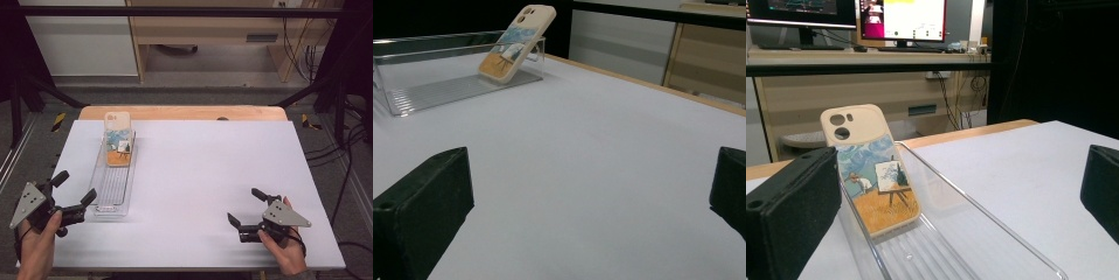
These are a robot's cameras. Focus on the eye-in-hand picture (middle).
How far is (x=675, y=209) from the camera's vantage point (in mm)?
200

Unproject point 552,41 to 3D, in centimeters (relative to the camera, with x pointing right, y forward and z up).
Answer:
(-4.6, 158.8, 61.8)

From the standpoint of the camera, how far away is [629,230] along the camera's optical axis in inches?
7.15

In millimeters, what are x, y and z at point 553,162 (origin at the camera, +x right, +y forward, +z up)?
(-6, 251, -22)

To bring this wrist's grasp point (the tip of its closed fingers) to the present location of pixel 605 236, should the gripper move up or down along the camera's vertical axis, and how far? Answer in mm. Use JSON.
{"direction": "down", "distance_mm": 61}

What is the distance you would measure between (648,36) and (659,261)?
4.927 feet

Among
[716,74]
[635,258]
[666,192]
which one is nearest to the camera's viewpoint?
[635,258]

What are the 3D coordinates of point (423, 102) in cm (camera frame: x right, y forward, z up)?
(-18.2, 34.5, 5.1)

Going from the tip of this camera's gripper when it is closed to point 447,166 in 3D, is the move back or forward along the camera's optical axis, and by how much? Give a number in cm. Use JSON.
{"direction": "back", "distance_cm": 3.6}

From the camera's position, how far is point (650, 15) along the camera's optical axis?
110.5cm

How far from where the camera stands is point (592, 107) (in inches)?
14.73

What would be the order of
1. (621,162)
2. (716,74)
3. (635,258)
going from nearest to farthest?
1. (635,258)
2. (621,162)
3. (716,74)

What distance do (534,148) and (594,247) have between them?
13.1 centimetres

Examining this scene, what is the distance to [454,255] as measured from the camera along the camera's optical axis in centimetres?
16.2

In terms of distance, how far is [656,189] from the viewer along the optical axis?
0.221 metres

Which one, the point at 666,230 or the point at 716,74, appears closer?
the point at 666,230

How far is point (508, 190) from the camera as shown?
215mm

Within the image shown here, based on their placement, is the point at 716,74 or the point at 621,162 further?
the point at 716,74

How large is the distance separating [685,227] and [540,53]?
0.373 m

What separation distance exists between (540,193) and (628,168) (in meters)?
0.092

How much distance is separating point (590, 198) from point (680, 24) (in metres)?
1.434

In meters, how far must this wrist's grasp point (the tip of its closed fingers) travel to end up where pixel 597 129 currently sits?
0.208

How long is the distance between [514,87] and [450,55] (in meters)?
0.121

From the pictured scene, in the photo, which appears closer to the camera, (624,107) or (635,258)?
(635,258)

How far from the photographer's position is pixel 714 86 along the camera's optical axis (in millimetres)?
1324

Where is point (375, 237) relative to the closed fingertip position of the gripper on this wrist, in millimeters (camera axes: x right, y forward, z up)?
(-53, -55, -15)

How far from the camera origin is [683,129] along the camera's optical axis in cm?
32.5
